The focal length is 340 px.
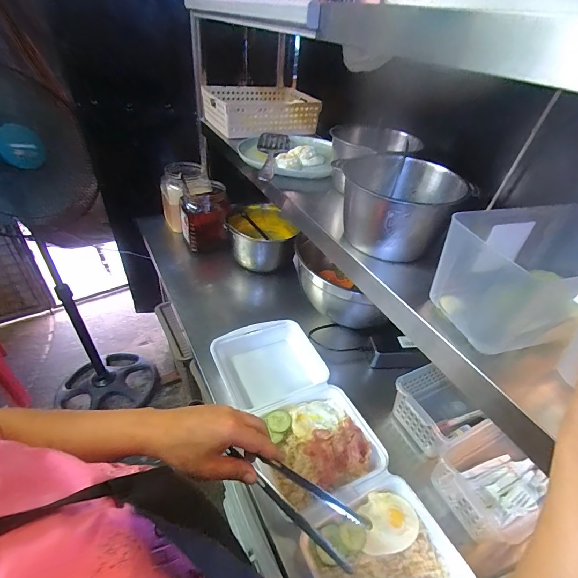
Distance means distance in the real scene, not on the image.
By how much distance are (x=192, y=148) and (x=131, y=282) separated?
650 mm

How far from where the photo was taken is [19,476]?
8.65 inches

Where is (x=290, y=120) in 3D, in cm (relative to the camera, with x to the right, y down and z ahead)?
(0.5, -44.4, 89.1)

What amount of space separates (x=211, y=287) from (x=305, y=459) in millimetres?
610

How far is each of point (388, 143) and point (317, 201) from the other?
178 millimetres

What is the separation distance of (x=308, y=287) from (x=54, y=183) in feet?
3.505

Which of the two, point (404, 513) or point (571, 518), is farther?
point (404, 513)

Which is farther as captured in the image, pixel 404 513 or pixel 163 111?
pixel 163 111

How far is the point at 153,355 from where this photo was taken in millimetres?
1625

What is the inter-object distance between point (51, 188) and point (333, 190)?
1114 mm

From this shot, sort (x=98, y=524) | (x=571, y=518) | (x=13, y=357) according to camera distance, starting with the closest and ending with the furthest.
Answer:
(x=571, y=518)
(x=98, y=524)
(x=13, y=357)

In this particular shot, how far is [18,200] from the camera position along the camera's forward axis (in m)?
1.281

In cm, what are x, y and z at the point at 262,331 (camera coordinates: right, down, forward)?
(-5.5, 8.8, 70.5)

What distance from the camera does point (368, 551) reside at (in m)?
0.438

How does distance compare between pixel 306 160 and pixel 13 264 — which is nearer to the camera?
pixel 306 160

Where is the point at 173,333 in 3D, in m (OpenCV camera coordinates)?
(-0.419, 0.161, 1.230)

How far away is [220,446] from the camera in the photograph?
1.174ft

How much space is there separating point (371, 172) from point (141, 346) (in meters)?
1.482

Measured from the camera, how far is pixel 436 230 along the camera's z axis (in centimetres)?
45.4

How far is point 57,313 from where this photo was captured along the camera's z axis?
1.731 metres

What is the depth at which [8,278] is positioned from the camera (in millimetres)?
1576

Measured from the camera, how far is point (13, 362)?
4.988ft

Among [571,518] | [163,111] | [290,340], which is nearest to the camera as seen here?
[571,518]
